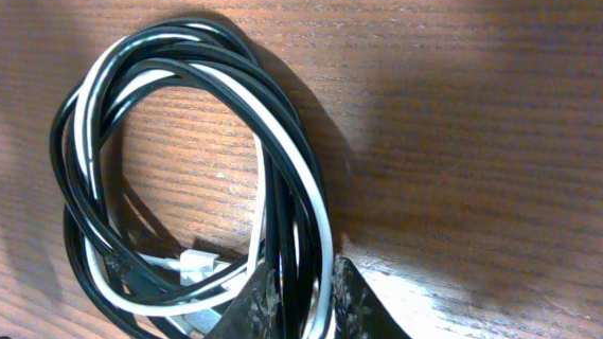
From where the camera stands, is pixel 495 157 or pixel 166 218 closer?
pixel 495 157

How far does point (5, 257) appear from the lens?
17.3 centimetres

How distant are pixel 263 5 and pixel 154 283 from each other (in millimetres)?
105

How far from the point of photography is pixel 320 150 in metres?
0.112

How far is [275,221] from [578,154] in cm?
8.4

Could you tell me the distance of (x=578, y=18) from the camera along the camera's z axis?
0.284 ft

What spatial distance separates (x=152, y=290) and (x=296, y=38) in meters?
0.104

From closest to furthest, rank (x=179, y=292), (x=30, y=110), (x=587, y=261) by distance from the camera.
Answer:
(x=587, y=261), (x=179, y=292), (x=30, y=110)

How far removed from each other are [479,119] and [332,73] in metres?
0.045

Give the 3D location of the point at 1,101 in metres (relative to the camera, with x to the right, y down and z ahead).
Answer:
(-0.144, -0.033, 0.161)

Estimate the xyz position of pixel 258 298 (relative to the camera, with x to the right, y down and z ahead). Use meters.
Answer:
(-0.010, 0.030, 0.079)

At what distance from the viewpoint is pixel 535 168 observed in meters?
0.093

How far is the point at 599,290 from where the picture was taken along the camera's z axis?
0.091 m

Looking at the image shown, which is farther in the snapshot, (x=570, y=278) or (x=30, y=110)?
(x=30, y=110)

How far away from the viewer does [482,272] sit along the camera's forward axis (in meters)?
0.099

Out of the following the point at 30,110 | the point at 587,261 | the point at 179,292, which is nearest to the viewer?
the point at 587,261

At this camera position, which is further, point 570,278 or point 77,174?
point 77,174

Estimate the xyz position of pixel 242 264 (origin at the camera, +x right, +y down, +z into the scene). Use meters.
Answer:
(-0.021, 0.033, 0.118)

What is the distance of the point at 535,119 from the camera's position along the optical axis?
9.2 cm

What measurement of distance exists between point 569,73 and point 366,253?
2.89 inches

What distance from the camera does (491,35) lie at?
9.3 centimetres

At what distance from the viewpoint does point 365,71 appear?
0.105 m

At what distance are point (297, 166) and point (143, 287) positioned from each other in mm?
78
